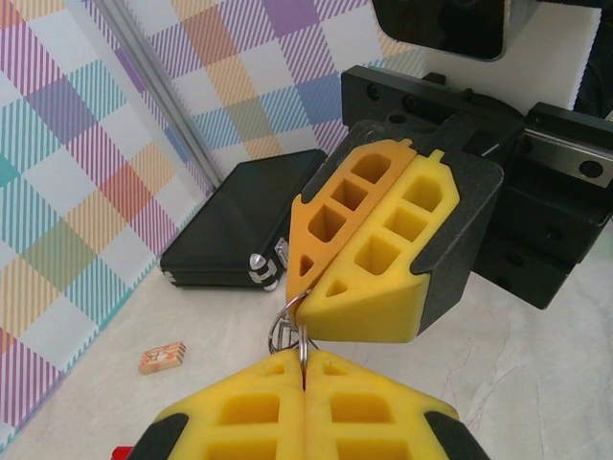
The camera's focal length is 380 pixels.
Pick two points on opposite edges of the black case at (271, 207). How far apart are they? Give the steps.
Physical size ~ 31.0 cm
Opposite edges: (206, 285), (320, 150)
Size in the image = sqrt((320 - 206)**2 + (285 - 150)**2) = 177 px
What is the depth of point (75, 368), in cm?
57.0
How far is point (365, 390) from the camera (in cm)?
7.1
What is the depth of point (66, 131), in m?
0.646
